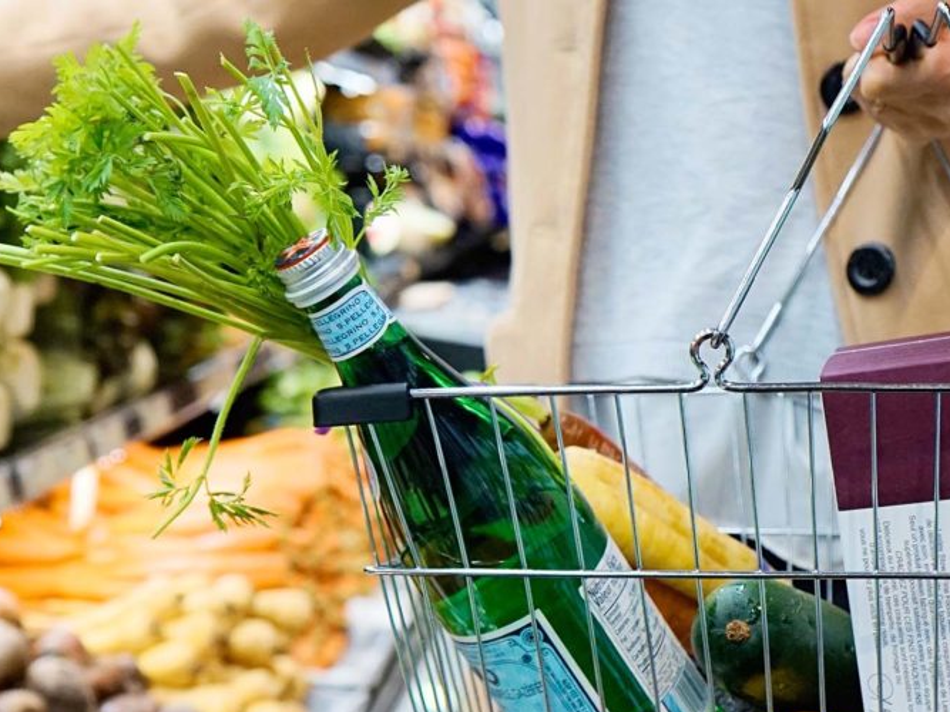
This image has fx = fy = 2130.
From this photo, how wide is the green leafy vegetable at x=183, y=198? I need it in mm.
approximately 154mm
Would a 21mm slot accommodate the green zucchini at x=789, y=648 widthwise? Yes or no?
no
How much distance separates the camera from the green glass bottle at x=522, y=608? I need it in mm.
approximately 937mm
